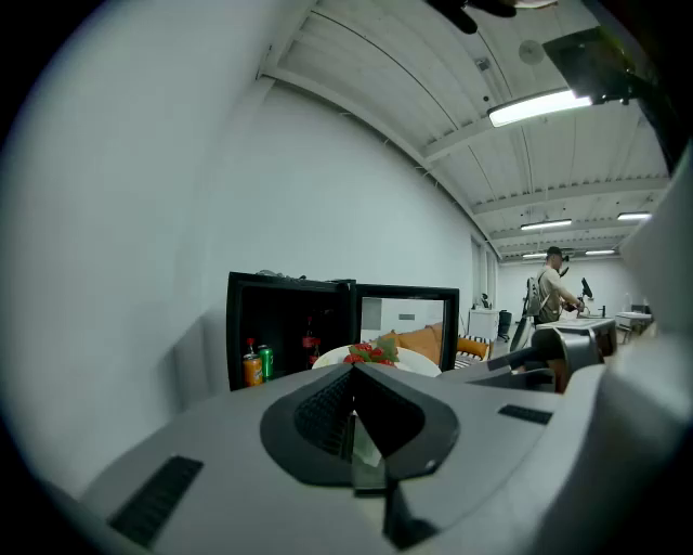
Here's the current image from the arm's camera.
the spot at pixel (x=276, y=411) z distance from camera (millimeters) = 50
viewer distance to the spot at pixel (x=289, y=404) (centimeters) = 5.5
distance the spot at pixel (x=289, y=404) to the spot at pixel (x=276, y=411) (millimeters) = 6
